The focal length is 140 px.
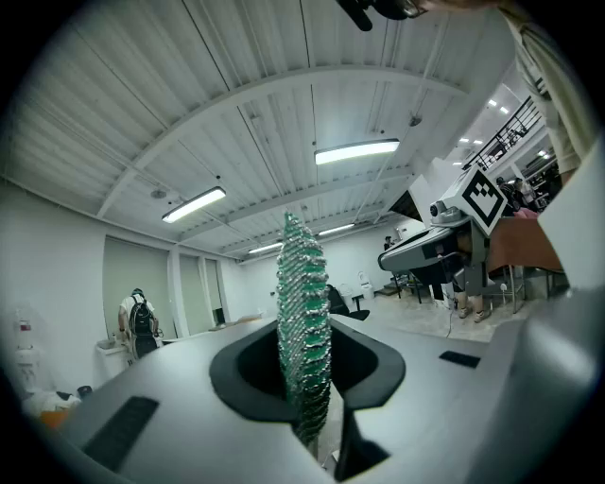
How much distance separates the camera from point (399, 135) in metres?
1.646

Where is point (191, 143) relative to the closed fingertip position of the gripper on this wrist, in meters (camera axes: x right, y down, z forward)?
(-1.224, -1.166, 1.029)

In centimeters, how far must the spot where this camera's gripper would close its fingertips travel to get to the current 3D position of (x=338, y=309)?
241.3

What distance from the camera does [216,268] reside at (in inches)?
172.08

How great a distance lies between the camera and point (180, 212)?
1.677m

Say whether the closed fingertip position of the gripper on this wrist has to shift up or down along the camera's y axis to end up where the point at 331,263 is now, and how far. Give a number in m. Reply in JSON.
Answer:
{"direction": "down", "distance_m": 0.623}

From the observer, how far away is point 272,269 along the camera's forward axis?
494.9cm

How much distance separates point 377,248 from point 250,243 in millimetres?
4385

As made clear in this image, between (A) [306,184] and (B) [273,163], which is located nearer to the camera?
(B) [273,163]

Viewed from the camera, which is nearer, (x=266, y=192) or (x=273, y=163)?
(x=273, y=163)

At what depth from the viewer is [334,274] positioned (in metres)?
4.815

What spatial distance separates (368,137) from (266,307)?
5412mm

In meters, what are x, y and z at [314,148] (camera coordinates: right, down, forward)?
(0.172, -1.318, 1.756)

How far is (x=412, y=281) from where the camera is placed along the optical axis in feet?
9.967

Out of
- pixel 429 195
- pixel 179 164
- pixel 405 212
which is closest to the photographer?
pixel 179 164

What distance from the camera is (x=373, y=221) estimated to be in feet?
15.501

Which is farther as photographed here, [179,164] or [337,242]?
[337,242]

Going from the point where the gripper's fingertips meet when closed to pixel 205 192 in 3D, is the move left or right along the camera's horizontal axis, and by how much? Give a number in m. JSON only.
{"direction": "left", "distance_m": 1.255}

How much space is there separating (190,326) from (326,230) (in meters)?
4.586

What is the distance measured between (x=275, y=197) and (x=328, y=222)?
1982mm

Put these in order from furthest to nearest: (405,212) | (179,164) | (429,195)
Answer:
(405,212), (429,195), (179,164)

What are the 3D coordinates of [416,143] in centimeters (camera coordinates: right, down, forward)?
(203.6, -179.6, 180.9)

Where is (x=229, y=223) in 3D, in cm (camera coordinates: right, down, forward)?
(-147.0, -41.4, 269.3)

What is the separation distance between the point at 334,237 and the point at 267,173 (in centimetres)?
335.4

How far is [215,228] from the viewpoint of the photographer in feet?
8.912

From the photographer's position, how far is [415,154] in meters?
2.105

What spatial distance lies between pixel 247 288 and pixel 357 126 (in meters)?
5.361
